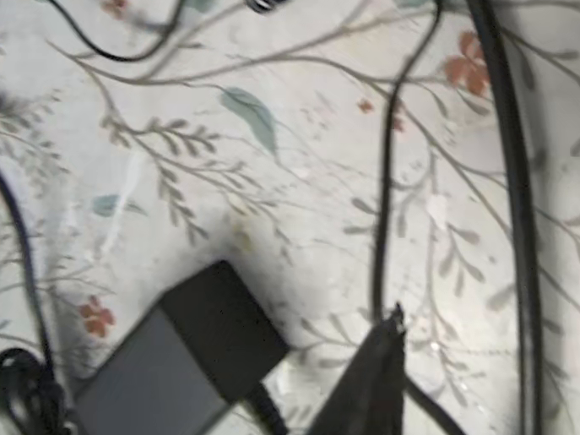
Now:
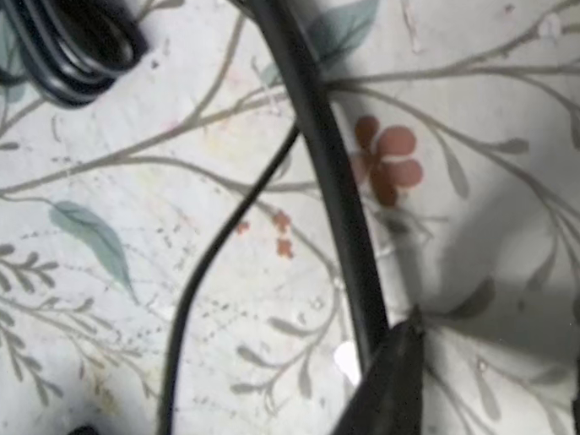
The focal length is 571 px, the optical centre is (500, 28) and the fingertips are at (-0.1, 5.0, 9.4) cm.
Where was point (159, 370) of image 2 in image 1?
[288, 216]
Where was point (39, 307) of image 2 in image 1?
[199, 168]
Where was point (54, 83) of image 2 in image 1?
out of view
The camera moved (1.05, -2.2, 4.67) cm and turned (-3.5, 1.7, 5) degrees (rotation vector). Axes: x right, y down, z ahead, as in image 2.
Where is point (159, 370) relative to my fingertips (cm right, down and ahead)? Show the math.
Match in image 1: (288, 216)
Lens distortion: small
Corrected for the turn = (288, 216) rotated by (3.5, -1.7, -5) degrees = (288, 198)
Shift in y = 198 - 370 = -172 px
Pixels from centre = 198 - 28 = 170 px
Depth = (focal length · move down - pixels from centre · move ahead) / shift = (571 · (-2.2) - 170 · 4.67) / (-172) = (-1256.2 - 793.9) / (-172) = -2050.1 / (-172) = 11.9 cm
Right of the camera ≈ -7.1 cm
Down from the camera ≈ 6.7 cm
From the fingertips = (right, down, depth) - fingertips = (-7.1, 6.7, 11.9) - (-0.1, 5.0, 9.4) = (-7.0, 1.7, 2.5) cm
Between the fingers? no
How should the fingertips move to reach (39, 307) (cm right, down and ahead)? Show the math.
Match in image 1: (199, 168)
Lens distortion: small
Corrected for the turn = (199, 168) rotated by (3.5, -1.7, -5) degrees = (194, 160)
Shift in x = 194 - 39 = 155 px
Pixels from centre = 194 - 500 = -306 px
Depth = (focal length · move right - pixels from centre · move ahead) / shift = (571 · 1.05 - (-306) · 4.67) / 155 = (599.55 - (-1429.02)) / 155 = 2028.57 / 155 = 13.1 cm
Right of the camera ≈ -10.6 cm
Down from the camera ≈ 6.0 cm
From the fingertips = (right, down, depth) - fingertips = (-10.6, 6.0, 13.1) - (-0.1, 5.0, 9.4) = (-10.5, 1.0, 3.7) cm
Between the fingers? no
